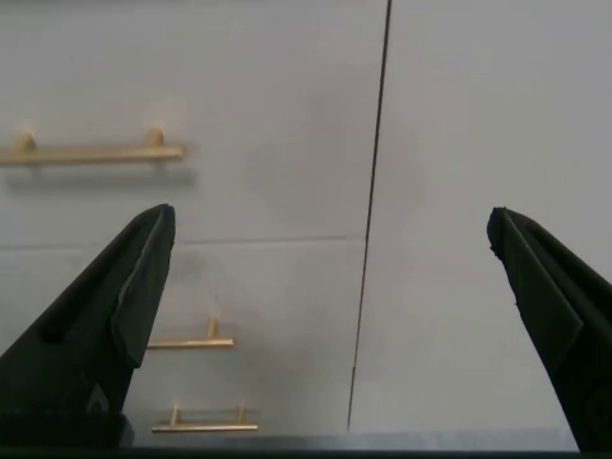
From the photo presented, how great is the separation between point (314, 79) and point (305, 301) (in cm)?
24.6

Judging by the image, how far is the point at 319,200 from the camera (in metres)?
0.343

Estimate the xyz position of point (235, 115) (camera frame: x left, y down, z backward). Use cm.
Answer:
(4.8, -7.8, -28.3)

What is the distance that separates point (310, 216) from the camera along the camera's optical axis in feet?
1.164

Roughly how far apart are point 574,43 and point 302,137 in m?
0.182

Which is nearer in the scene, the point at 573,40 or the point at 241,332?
the point at 573,40

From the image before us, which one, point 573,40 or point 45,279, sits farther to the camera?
point 45,279

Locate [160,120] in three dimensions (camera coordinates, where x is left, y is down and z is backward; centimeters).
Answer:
(9.9, -7.4, -28.1)

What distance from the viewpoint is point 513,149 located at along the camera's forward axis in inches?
12.50

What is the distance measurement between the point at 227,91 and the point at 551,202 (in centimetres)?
28.7

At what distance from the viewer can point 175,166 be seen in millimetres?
311

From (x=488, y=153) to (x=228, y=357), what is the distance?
0.377 m

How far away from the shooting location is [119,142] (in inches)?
11.46

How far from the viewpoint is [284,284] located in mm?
421

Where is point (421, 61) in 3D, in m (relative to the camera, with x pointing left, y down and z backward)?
(-0.073, -0.106, -0.263)

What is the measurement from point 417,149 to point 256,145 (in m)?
0.120

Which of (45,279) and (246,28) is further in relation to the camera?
(45,279)

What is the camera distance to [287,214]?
0.352 meters

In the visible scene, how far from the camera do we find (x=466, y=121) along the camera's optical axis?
0.975ft

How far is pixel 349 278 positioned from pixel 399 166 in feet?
0.455

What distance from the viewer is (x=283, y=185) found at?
0.330m
